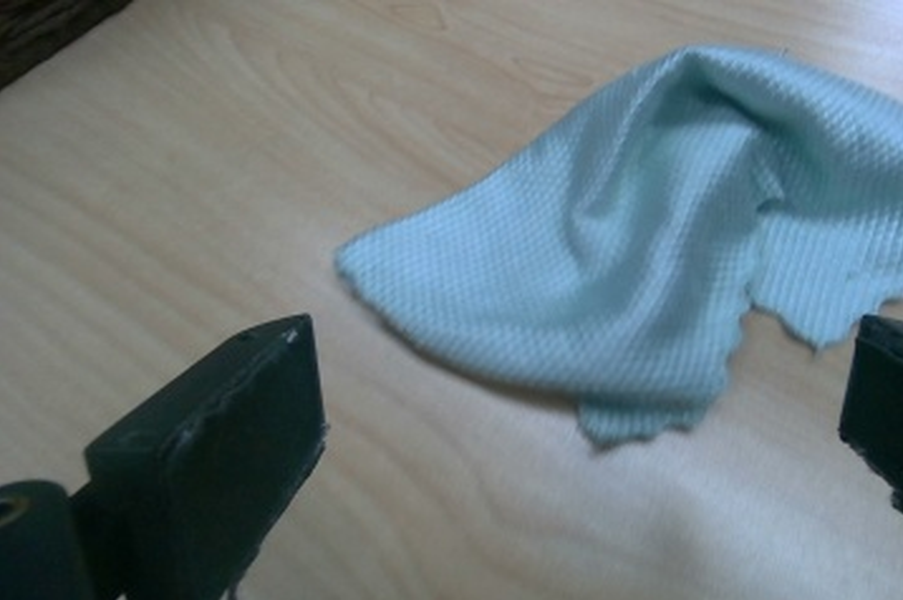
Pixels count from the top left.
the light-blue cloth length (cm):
17.4
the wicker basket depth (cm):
24.1
